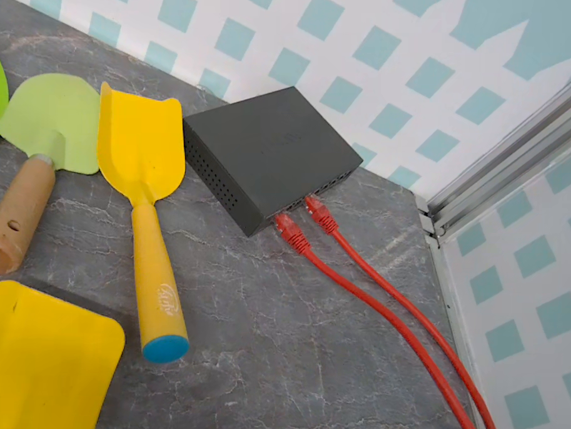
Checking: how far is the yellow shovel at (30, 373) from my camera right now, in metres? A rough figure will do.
0.18
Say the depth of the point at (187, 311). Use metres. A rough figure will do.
0.26
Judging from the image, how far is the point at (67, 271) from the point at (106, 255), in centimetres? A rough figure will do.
3
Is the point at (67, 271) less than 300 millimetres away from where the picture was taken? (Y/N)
Y
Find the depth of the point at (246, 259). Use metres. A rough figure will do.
0.32
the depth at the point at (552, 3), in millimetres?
441
